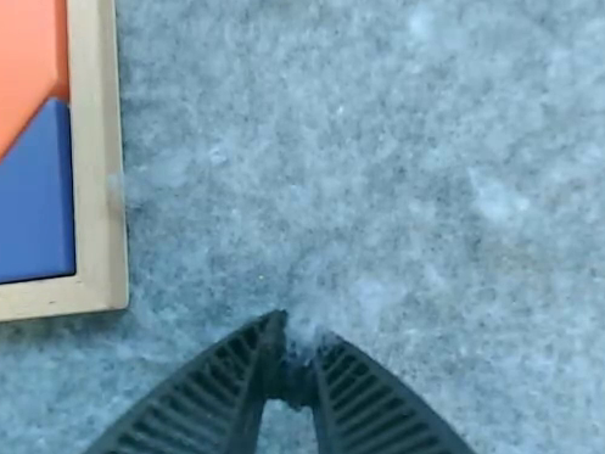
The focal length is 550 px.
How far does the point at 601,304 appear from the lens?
12.3 centimetres

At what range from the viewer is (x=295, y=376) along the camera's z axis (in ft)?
0.413

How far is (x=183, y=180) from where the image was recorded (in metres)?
0.148

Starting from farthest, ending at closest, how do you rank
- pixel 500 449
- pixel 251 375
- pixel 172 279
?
pixel 172 279 > pixel 500 449 > pixel 251 375

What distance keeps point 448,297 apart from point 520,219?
0.025 m

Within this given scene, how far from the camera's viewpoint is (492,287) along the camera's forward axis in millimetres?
128

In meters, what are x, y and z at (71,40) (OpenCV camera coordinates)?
(-0.062, -0.050, 0.151)

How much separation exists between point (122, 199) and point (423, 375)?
9.0 centimetres

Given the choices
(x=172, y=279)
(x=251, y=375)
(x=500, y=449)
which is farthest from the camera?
(x=172, y=279)

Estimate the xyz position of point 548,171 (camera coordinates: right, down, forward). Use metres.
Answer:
(0.059, -0.013, 0.129)

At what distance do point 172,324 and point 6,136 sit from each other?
2.62 inches

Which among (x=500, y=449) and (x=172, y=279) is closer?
(x=500, y=449)

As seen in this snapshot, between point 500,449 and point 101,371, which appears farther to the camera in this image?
point 101,371

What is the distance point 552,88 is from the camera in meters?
0.131

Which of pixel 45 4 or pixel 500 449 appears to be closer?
pixel 500 449

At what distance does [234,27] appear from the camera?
15.0 cm

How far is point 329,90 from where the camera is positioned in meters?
0.142

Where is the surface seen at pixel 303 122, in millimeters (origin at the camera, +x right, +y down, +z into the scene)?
(0, -27, 143)

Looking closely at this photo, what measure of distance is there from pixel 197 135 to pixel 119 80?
29 mm

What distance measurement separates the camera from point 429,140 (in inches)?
5.33

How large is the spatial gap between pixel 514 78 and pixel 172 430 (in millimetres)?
109

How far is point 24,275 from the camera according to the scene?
14.5 cm

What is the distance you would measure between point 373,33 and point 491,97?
0.035 meters
